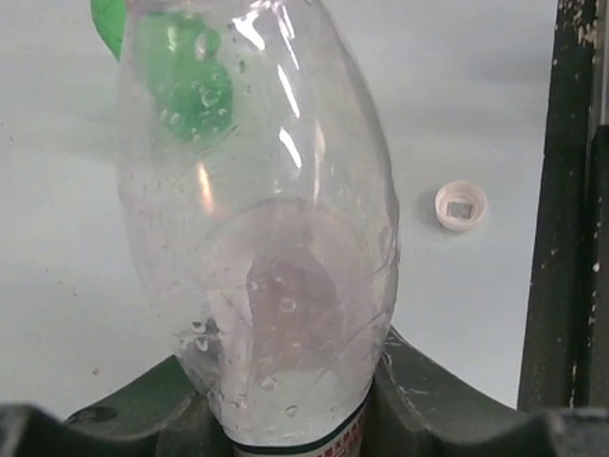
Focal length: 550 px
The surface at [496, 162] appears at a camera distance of 35.3 centimeters.
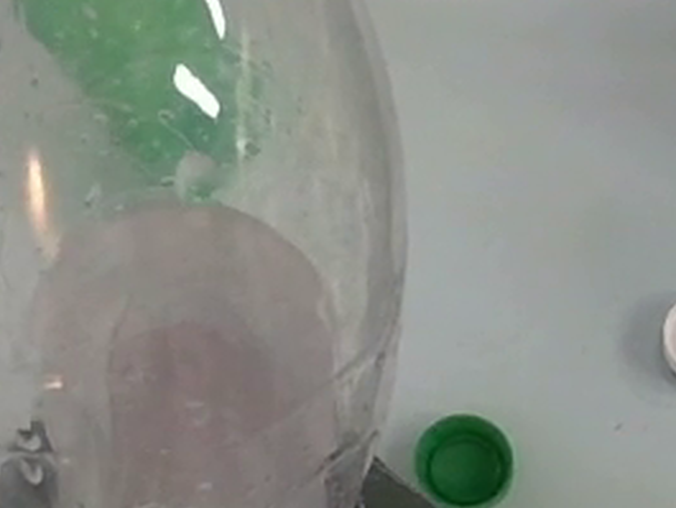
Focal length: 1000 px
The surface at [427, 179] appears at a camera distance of 37.1 centimeters.
